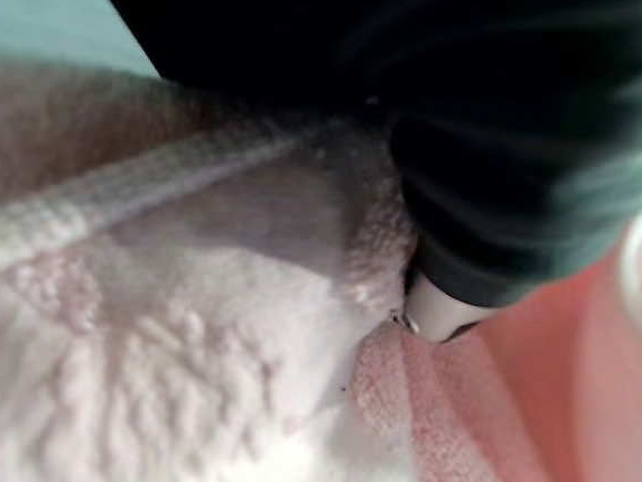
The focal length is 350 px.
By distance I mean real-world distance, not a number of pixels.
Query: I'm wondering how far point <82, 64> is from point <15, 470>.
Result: About 8.6 centimeters, straight-line.
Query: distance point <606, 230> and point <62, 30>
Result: Approximately 16.9 centimeters.
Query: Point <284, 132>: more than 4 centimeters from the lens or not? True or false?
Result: True.
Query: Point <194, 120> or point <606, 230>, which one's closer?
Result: It looks like point <606, 230> is nearer.
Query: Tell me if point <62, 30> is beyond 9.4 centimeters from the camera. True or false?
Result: True.
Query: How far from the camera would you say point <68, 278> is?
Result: I'd estimate 12.7 centimeters.
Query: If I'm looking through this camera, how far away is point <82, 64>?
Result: Close to 7.7 centimeters.
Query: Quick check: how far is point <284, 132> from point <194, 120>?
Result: ~2.3 centimeters
